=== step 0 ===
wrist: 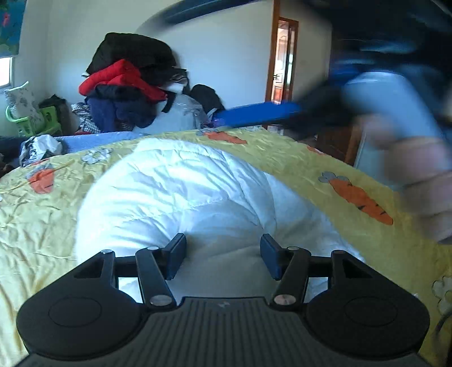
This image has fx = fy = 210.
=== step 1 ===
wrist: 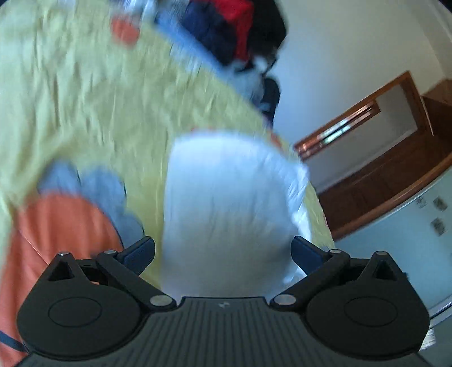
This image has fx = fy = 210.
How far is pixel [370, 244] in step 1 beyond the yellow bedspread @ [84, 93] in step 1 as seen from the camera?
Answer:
about 0.84 meters
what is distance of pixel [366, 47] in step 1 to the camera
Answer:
about 1.38 meters
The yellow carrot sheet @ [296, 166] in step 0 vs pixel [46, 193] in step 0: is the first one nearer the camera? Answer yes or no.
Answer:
no
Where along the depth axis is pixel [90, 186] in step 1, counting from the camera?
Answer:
about 0.14 meters
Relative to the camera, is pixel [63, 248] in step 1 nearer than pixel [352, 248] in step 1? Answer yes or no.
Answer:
yes
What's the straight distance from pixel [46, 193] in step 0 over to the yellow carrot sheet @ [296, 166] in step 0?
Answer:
about 0.63 meters
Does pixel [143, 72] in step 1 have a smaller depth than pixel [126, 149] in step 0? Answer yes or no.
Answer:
yes
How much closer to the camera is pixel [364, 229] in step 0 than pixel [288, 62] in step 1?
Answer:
1.37 meters
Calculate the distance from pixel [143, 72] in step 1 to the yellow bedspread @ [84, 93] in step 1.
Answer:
about 0.14 meters
